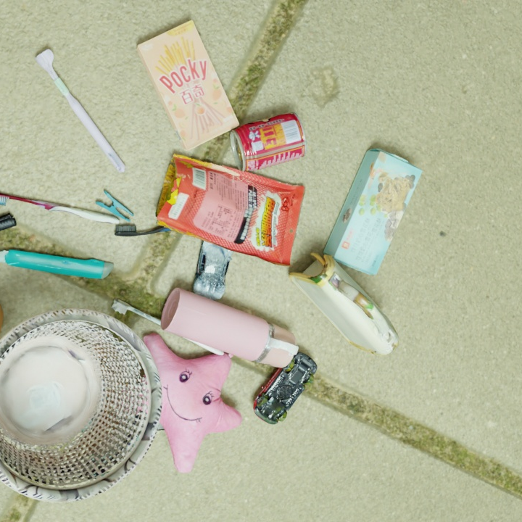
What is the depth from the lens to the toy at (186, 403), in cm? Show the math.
Edge pixels: (155, 332), (183, 473)
Actual size across the view ≈ 21.1 cm
Size in the image = sqrt((183 - 155)^2 + (473 - 332)^2) = 144 px
Focal length ≈ 670 px
Distance from the camera = focal length * actual size / size in the image = 670 * 21.1 / 144 = 98.2 cm
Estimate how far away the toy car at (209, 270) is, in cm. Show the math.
Edge pixels: (216, 245), (206, 297)
Actual size across the view ≈ 7.8 cm
Size in the image = sqrt((216 - 206)^2 + (297 - 245)^2) = 53 px
Distance from the camera = focal length * actual size / size in the image = 670 * 7.8 / 53 = 98.6 cm
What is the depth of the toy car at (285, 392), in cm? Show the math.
Edge pixels: (305, 354), (261, 418)
Actual size across the view ≈ 12.1 cm
Size in the image = sqrt((305 - 261)^2 + (418 - 354)^2) = 78 px
Distance from the camera = focal length * actual size / size in the image = 670 * 12.1 / 78 = 103.9 cm
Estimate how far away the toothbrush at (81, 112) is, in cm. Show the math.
Edge pixels: (41, 51), (119, 172)
Actual size across the view ≈ 19.7 cm
Size in the image = sqrt((119 - 41)^2 + (172 - 51)^2) = 144 px
Distance from the camera = focal length * actual size / size in the image = 670 * 19.7 / 144 = 91.7 cm
